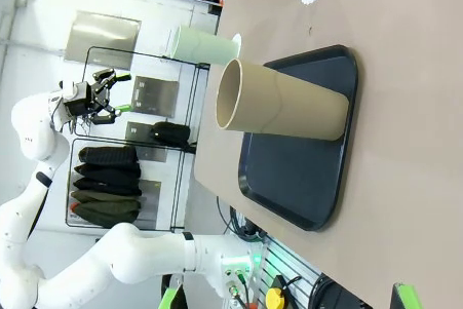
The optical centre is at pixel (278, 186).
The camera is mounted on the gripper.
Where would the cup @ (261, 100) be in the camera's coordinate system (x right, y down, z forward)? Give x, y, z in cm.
(-2.1, -9.9, 40.2)
